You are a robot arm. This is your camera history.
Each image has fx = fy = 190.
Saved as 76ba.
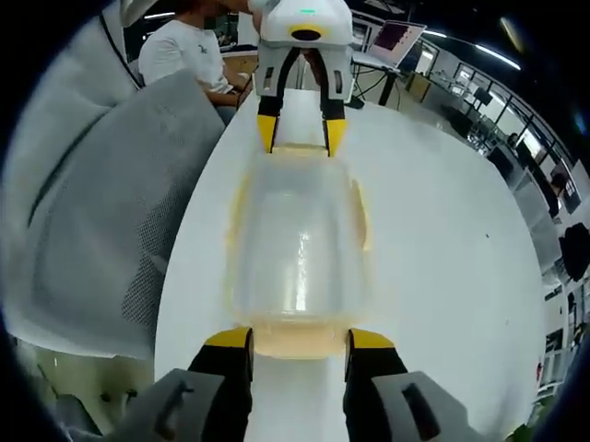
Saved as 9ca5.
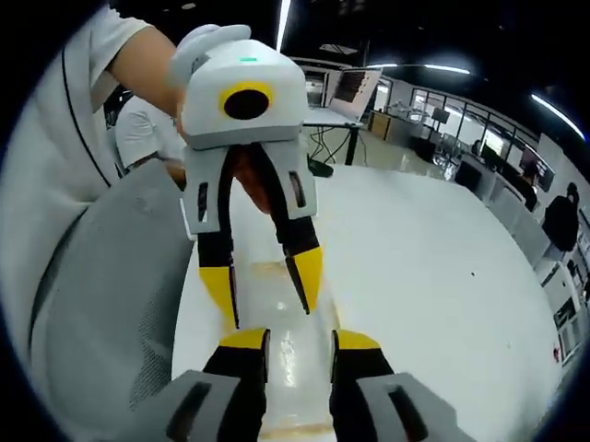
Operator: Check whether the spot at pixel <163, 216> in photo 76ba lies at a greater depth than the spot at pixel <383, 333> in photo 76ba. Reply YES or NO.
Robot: YES
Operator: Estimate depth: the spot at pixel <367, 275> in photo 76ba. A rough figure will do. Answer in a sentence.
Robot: It's 22 cm away.
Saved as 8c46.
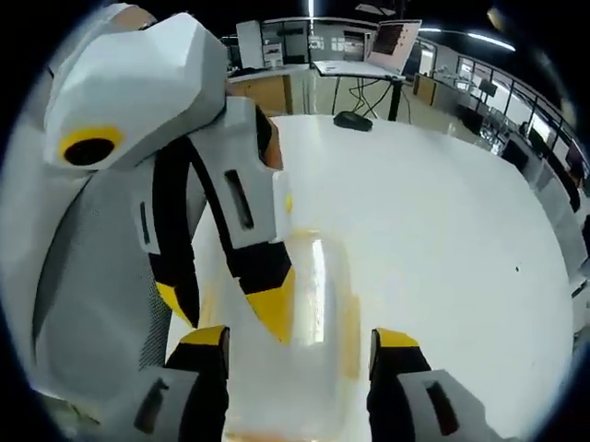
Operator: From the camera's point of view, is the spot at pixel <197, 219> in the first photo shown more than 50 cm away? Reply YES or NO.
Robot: NO
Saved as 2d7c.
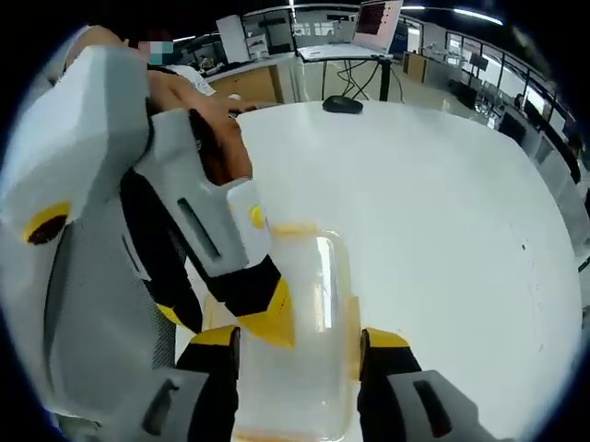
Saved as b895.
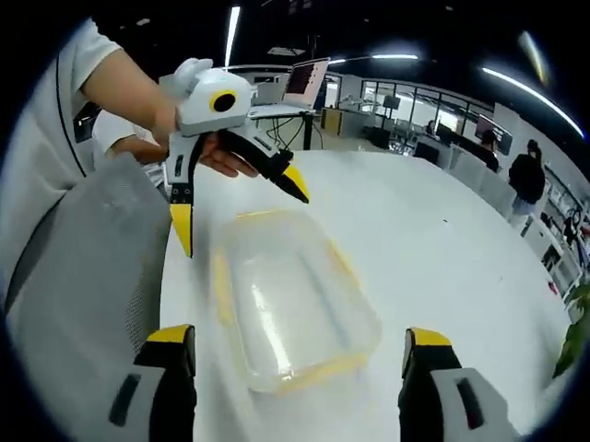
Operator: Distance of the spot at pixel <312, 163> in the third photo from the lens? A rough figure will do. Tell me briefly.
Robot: Roughly 34 cm.
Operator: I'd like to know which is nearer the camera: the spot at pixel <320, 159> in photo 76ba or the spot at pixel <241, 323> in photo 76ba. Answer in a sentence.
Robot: It looks like the spot at pixel <241, 323> in photo 76ba is nearer.
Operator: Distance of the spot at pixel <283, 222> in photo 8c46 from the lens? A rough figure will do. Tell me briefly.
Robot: Roughly 8 cm from the viewpoint.
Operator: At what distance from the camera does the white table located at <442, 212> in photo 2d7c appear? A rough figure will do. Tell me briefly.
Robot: 23 cm or so.
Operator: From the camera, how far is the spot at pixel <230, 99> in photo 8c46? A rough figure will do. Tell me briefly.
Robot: Roughly 6 cm.
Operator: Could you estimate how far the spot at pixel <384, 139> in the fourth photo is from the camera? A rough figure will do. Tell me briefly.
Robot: 33 cm from the camera.
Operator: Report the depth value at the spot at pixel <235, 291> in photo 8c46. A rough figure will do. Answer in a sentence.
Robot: I'd estimate 21 cm.
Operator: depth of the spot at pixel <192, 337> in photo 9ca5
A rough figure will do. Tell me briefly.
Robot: Close to 20 cm.
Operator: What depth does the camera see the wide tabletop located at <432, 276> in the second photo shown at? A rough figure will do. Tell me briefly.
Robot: Depth: 30 cm.
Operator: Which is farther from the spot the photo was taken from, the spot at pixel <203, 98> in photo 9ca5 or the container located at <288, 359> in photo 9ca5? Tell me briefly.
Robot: The container located at <288, 359> in photo 9ca5.
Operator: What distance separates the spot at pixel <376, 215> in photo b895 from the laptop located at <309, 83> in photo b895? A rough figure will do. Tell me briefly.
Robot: ~63 cm
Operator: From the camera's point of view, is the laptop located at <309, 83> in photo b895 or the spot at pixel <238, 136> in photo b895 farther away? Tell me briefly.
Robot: Probably the laptop located at <309, 83> in photo b895.
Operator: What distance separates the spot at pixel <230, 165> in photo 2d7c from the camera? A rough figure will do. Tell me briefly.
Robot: 10 cm, roughly.
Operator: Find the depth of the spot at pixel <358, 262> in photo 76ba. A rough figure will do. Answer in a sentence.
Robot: The depth is 22 cm.
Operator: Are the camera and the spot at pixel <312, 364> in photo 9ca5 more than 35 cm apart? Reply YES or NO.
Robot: NO
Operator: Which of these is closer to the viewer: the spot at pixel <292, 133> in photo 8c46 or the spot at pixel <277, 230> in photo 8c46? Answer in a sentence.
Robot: That would be the spot at pixel <277, 230> in photo 8c46.
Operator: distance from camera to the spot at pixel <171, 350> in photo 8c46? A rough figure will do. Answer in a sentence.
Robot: It's roughly 17 cm from the lens.
